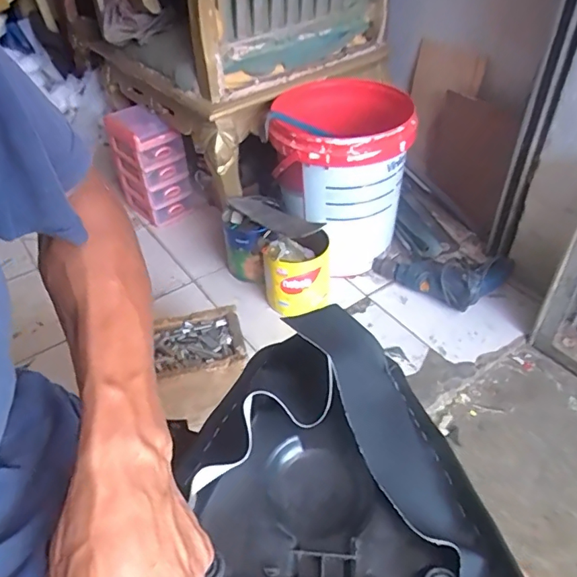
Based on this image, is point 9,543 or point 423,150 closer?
point 9,543

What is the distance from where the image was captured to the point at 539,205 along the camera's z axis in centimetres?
104.0

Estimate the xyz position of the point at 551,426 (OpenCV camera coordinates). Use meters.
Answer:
(0.478, 0.250, 0.901)

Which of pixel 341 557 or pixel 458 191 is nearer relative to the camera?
pixel 341 557

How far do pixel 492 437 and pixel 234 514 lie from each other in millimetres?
671

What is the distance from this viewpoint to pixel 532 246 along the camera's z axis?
3.535 ft

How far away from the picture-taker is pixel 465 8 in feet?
3.630

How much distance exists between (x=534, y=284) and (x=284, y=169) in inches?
24.22

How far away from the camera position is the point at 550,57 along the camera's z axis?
897 mm

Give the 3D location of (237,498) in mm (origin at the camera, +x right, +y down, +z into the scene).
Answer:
(-41, 167, 394)

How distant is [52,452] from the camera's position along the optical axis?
0.396 metres

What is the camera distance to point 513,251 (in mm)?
1136

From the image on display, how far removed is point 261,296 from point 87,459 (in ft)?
2.860

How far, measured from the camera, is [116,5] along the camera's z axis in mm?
1135

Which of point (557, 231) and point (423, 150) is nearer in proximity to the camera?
point (557, 231)

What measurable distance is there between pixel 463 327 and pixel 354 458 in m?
0.735

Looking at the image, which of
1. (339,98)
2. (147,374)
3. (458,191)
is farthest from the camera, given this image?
(458,191)

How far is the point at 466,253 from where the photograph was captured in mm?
1246

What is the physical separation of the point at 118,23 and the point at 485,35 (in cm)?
82.2

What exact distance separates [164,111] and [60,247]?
0.964 meters

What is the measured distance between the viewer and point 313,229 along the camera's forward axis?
1.075 meters

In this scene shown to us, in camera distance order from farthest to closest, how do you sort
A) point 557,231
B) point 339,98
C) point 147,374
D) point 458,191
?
point 458,191 → point 339,98 → point 557,231 → point 147,374

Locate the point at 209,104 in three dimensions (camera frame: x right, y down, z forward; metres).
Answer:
(-0.165, -0.384, 1.037)
